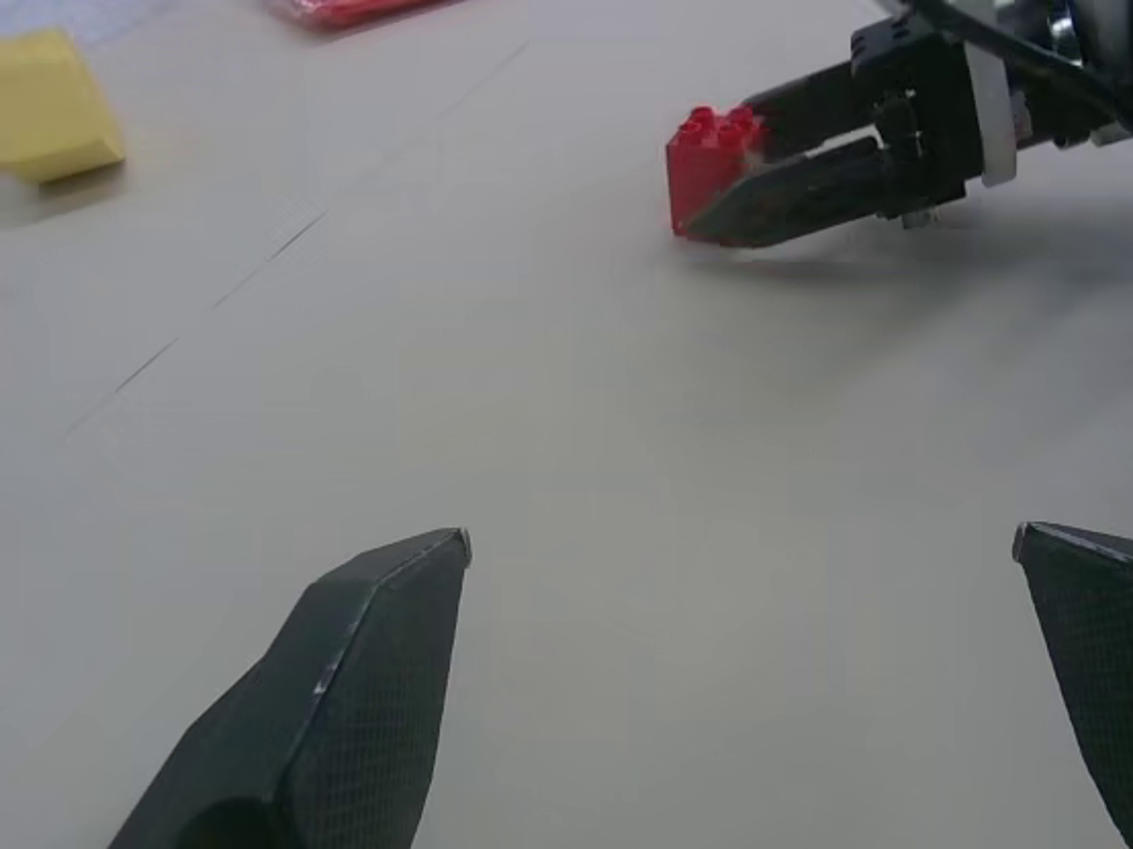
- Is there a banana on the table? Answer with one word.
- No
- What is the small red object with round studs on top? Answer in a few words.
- A toy building block
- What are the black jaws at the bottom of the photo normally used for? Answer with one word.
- Gripping
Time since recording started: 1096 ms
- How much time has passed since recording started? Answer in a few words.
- 1096 ms
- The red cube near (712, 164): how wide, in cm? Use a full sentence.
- To grasp the red cube near (712, 164), the gripper must open about 2.5 centimeters.
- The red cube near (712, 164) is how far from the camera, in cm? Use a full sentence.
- Measured from the camera, the red cube near (712, 164) is 26.4 centimeters away.
